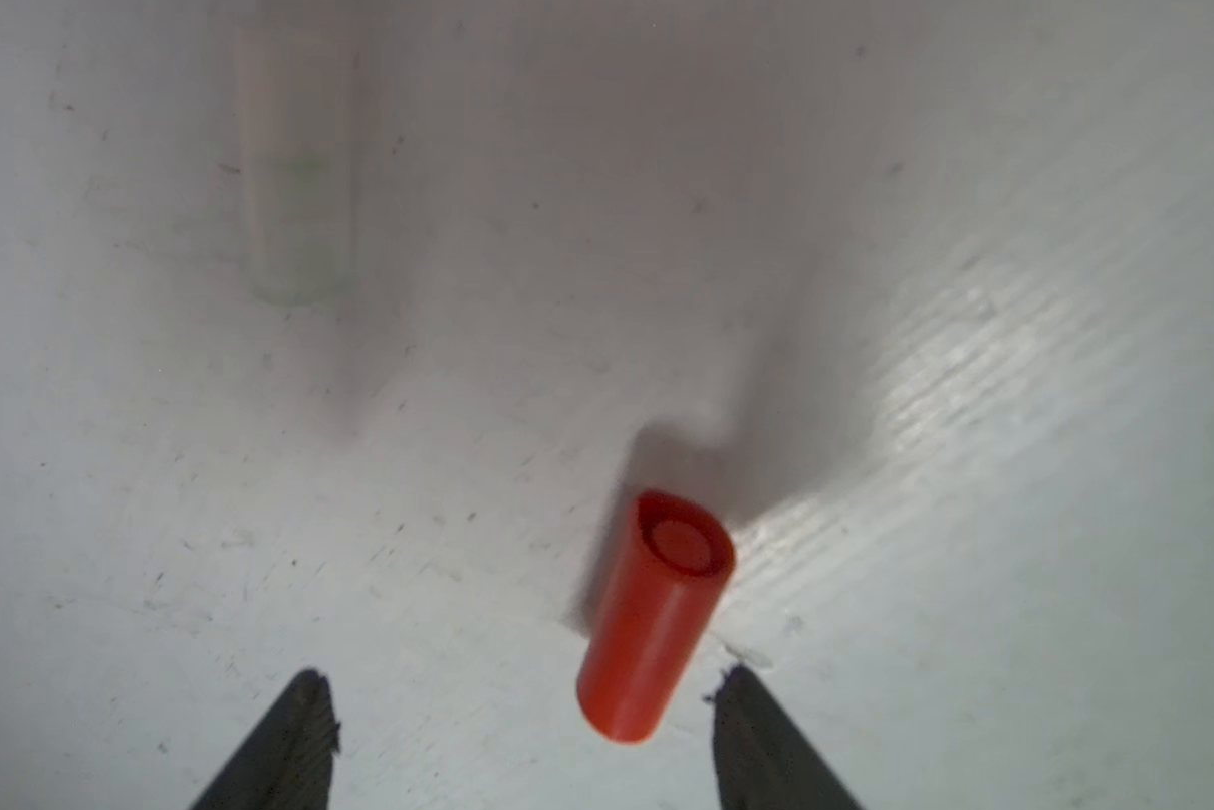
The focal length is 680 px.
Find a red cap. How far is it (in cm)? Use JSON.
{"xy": [648, 621], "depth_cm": 10.4}
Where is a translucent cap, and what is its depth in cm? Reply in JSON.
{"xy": [295, 161], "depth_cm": 10.4}
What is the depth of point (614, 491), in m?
0.113
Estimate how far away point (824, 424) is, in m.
0.098
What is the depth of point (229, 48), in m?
0.101
